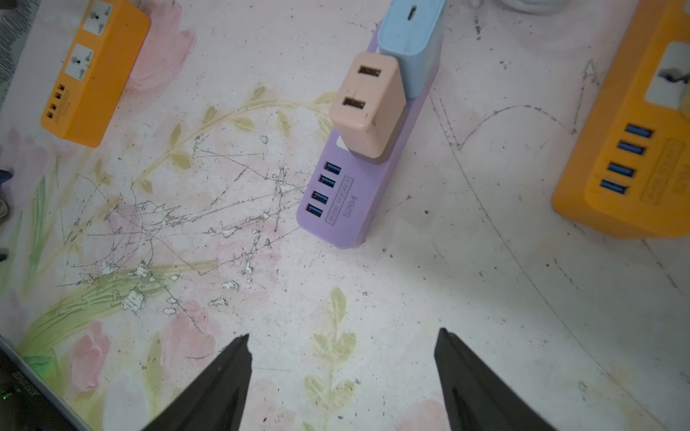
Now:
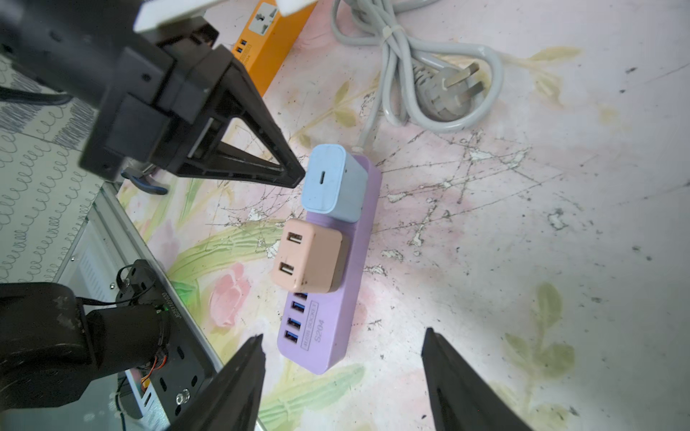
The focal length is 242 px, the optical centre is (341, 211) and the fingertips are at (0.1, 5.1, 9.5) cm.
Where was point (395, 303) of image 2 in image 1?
[236, 328]
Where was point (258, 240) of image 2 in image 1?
[113, 293]
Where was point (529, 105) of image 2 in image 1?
[316, 142]
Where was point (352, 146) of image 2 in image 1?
[189, 188]
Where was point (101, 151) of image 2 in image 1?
out of view
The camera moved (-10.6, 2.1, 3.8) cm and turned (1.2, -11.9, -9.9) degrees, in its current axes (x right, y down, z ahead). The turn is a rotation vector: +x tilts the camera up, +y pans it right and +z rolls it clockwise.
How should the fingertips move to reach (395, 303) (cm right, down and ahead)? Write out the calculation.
In image 1: (236, 328)
Lens distortion: small
Without the rotation = (236, 328) rotated by (-1.2, 11.9, 9.9) degrees = (273, 311)
Shift in x = 273 - 395 = -122 px
Pixels from centre = 273 - 341 = -68 px
Depth = (focal length * move right - pixels from centre * move ahead) / shift = (242 * (-10.6) - (-68) * 3.8) / (-122) = (-2565.2 - (-258.4)) / (-122) = -2306.8 / (-122) = 18.9 cm
Right of the camera ~ 4.3 cm
Down from the camera ~ 6.7 cm
Offset = (right, down, depth) - fingertips = (4.3, 6.7, 18.9) - (0.1, 5.1, 9.5) = (4.2, 1.6, 9.4) cm
Between the fingers? no
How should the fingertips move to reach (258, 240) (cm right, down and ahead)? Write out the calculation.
In image 1: (113, 293)
Lens distortion: small
Without the rotation = (113, 293) rotated by (-1.2, 11.9, 9.9) degrees = (183, 255)
Shift in x = 183 - 258 = -75 px
Pixels from centre = 183 - 341 = -158 px
Depth = (focal length * move right - pixels from centre * move ahead) / shift = (242 * (-10.6) - (-158) * 3.8) / (-75) = (-2565.2 - (-600.4)) / (-75) = -1964.8 / (-75) = 26.2 cm
Right of the camera ~ -9.0 cm
Down from the camera ~ 2.9 cm
Offset = (right, down, depth) - fingertips = (-9.0, 2.9, 26.2) - (0.1, 5.1, 9.5) = (-9.1, -2.2, 16.7) cm
Between the fingers? no
